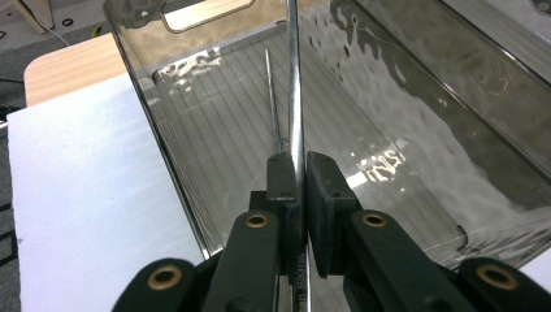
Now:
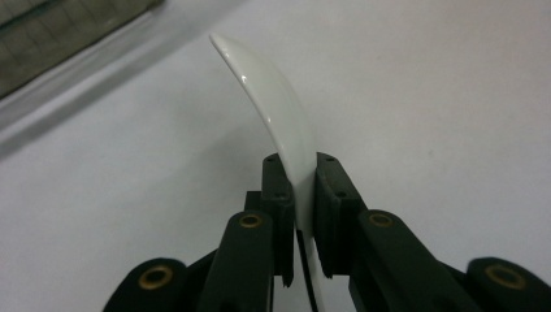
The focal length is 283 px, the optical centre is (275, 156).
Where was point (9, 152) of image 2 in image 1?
out of view
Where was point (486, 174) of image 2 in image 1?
out of view
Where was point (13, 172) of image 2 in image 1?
out of view
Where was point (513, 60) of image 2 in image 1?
out of view
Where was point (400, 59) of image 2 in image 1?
out of view
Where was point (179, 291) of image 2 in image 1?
on the gripper
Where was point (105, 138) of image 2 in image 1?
out of view
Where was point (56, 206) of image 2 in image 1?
out of view
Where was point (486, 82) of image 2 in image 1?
out of view
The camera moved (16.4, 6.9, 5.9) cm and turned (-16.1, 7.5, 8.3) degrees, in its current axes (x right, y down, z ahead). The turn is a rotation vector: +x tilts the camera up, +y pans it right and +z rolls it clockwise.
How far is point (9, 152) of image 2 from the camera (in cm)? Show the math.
In image 1: out of view, so can't triangulate
Estimated depth ≈ 13.2 cm
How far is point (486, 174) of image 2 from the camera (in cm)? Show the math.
In image 1: out of view, so can't triangulate
Estimated depth ≈ 14.2 cm
